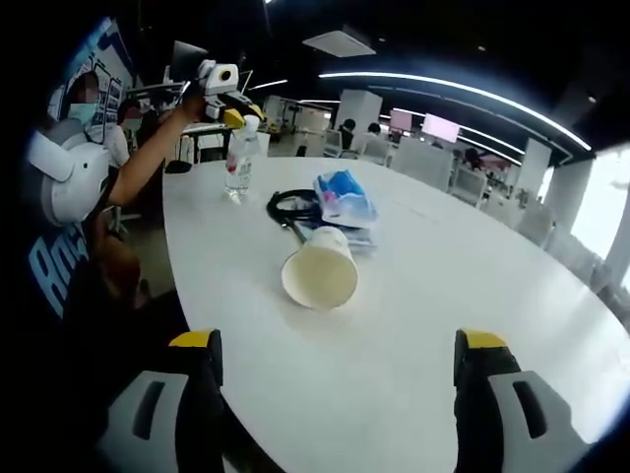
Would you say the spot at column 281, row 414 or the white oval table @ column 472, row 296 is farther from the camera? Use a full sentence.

From the camera's viewpoint, the farther of the spot at column 281, row 414 and the white oval table @ column 472, row 296 is the white oval table @ column 472, row 296.

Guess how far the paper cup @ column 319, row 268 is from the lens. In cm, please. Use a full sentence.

The camera sees the paper cup @ column 319, row 268 at a depth of 19.4 centimetres.

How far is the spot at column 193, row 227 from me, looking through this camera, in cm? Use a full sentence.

Relative to the camera, the spot at column 193, row 227 sits at a depth of 29.7 centimetres.

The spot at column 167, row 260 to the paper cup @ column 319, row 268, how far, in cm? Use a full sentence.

The real-world distance between the spot at column 167, row 260 and the paper cup @ column 319, row 268 is approximately 21.6 centimetres.

